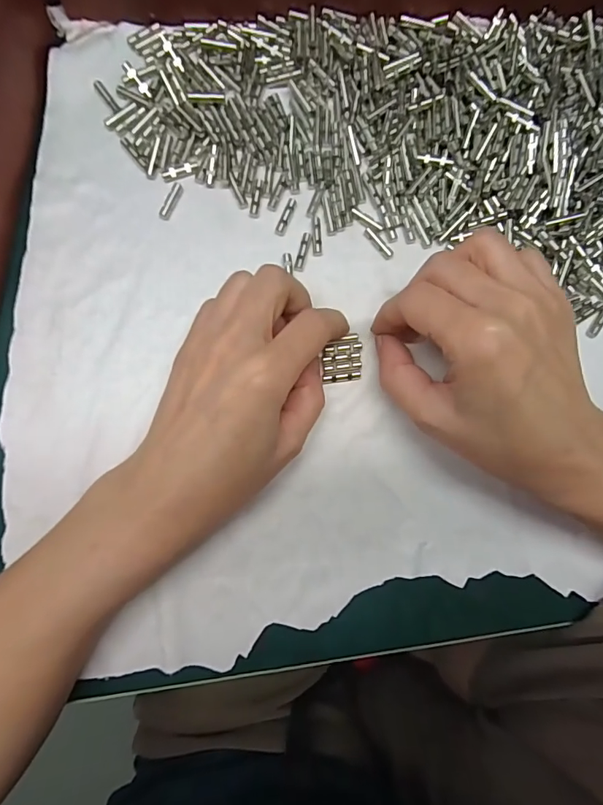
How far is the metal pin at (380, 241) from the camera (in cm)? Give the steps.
Edge pixels: (365, 227), (391, 257)
Physical span ≈ 2.1 cm
Apparent span = sqrt((391 - 365)^2 + (257 - 227)^2) = 40 px
Focal length ≈ 430 px
Distance from the camera = focal length * physical span / apparent span = 430 * 2.1 / 40 = 22.6 cm
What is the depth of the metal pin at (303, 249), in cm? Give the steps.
Edge pixels: (308, 233), (296, 271)
Physical span ≈ 2.1 cm
Apparent span = sqrt((308 - 296)^2 + (271 - 233)^2) = 40 px
Distance from the camera = focal length * physical span / apparent span = 430 * 2.1 / 40 = 22.6 cm
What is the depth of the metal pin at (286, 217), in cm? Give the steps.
Edge pixels: (294, 198), (278, 235)
Physical span ≈ 2.2 cm
Apparent span = sqrt((294 - 278)^2 + (235 - 198)^2) = 40 px
Distance from the camera = focal length * physical span / apparent span = 430 * 2.2 / 40 = 23.7 cm
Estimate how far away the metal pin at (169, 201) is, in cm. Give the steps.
Edge pixels: (180, 183), (161, 219)
Physical span ≈ 2.2 cm
Apparent span = sqrt((180 - 161)^2 + (219 - 183)^2) = 41 px
Distance from the camera = focal length * physical span / apparent span = 430 * 2.2 / 41 = 23.1 cm
